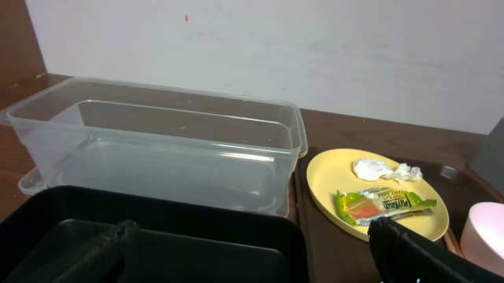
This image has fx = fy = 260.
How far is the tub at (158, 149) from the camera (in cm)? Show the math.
Actual size ≈ 29.8 cm
Edges: (13, 126), (296, 160)
Size in pixels = √((296 − 13)² + (160 − 126)²) = 285 px
Distance from the camera = focal length × actual size / size in pixels = 260 × 29.8 / 285 = 27.2 cm
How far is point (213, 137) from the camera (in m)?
0.413
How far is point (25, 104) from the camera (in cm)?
28.4
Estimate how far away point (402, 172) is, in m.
0.386
